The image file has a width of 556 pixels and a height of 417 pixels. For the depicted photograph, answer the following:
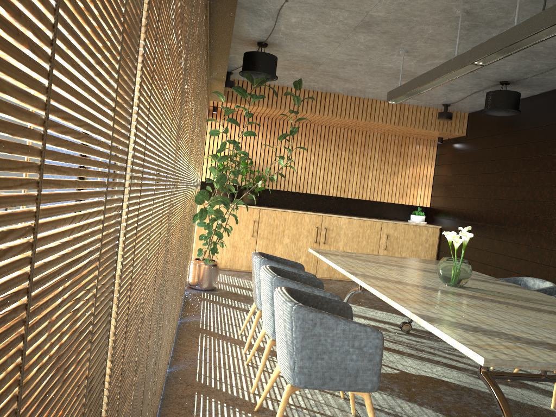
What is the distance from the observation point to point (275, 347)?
494cm

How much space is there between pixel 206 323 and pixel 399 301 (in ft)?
9.24

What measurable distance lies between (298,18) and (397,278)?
9.81 feet

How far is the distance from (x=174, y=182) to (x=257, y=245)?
22.6ft

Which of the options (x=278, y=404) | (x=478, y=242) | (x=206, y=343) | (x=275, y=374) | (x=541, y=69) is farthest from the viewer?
(x=478, y=242)

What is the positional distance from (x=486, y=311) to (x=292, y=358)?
1.40m

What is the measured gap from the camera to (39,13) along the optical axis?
18.2 inches

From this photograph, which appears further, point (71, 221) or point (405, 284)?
point (405, 284)

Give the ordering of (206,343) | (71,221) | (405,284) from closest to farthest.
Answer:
(71,221) → (405,284) → (206,343)

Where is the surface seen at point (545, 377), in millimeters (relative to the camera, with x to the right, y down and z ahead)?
(1700, 1073, 3054)

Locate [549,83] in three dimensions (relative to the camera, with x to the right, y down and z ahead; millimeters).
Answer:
(3736, -1724, 6632)

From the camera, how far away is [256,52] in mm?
6100

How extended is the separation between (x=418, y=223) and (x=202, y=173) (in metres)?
4.47

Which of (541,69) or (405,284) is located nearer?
(405,284)

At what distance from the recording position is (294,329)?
2875 mm

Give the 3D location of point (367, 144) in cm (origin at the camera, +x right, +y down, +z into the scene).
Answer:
(187, -134, 1009)

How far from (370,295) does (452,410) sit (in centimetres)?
447

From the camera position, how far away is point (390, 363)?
483 centimetres

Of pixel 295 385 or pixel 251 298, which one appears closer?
pixel 295 385

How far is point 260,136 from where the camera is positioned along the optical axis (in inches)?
385

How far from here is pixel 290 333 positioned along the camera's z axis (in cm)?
289

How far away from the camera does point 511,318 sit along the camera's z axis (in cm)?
316

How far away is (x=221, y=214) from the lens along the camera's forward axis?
687 cm
